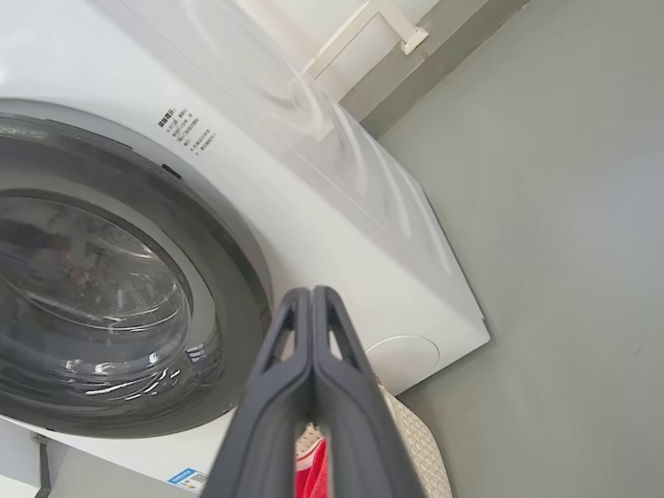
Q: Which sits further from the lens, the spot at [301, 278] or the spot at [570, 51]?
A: the spot at [570, 51]
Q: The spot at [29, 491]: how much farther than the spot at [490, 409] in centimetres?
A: 86 centimeters
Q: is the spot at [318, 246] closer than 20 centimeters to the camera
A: no
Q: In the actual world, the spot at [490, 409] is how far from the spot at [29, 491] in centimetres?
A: 157 centimeters
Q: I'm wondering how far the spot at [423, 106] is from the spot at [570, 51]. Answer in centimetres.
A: 39 centimeters
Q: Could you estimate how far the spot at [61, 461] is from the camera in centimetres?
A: 158 centimeters
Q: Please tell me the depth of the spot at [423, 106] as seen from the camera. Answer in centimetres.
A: 120 centimeters
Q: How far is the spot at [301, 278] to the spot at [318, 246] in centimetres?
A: 5 centimeters
